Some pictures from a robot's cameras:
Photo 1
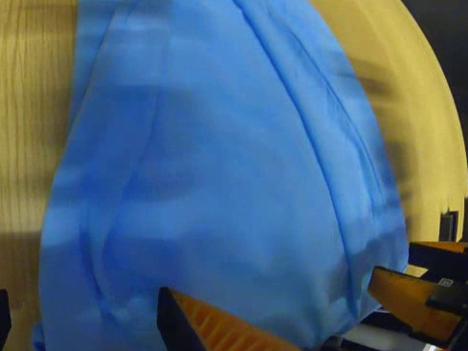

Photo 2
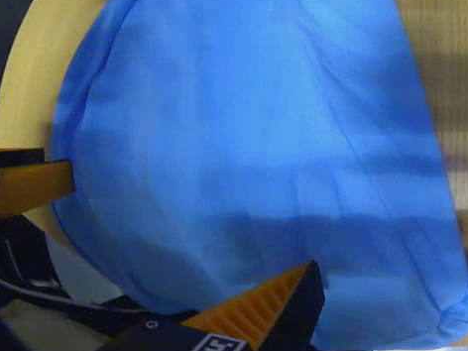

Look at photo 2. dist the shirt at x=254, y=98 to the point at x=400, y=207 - 4.1 inches
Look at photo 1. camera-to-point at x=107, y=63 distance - 6.6 inches
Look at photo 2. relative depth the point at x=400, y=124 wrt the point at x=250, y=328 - 1.1 inches
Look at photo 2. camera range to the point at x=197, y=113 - 7.8 inches
